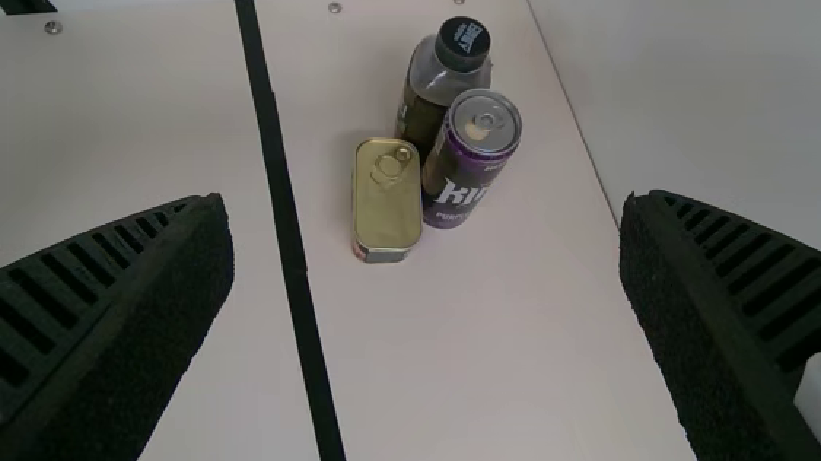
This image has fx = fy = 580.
- Would turning the camera to the right make the dark strip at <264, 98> drift toward the edge of the frame?
- Yes
- If you cropped inward from the right edge of this photo, which would be cut off first, the black cap at <461, 44> or the dark strip?
- The black cap
